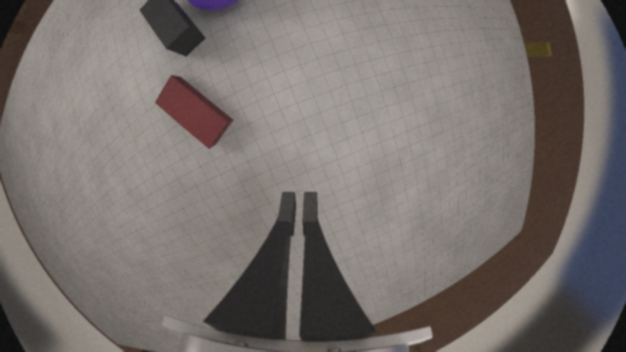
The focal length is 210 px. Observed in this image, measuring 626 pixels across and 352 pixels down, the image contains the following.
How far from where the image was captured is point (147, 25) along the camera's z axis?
0.535ft

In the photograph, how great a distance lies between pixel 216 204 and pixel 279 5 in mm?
264

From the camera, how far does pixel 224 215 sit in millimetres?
266

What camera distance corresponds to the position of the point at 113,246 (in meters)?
0.264

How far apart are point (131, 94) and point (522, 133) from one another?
2.294ft

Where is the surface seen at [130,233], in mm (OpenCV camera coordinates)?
(-318, 100, 259)

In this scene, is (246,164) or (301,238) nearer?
(246,164)

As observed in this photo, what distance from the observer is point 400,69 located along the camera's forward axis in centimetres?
22.5

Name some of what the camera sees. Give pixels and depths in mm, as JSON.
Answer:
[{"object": "box", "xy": [193, 110], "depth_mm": 193}, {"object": "block", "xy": [172, 25], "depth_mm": 138}]

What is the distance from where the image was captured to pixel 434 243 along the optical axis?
33.3cm

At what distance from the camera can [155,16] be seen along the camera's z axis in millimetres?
128

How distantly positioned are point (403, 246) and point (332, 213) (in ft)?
0.500

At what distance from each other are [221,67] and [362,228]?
0.285m

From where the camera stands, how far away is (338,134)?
246 mm

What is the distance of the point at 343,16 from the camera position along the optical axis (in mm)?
197

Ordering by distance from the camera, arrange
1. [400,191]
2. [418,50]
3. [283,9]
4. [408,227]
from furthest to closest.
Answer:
1. [408,227]
2. [400,191]
3. [418,50]
4. [283,9]

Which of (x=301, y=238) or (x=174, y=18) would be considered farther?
(x=301, y=238)

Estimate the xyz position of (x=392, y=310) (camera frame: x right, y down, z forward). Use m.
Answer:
(0.186, 0.314, 0.396)
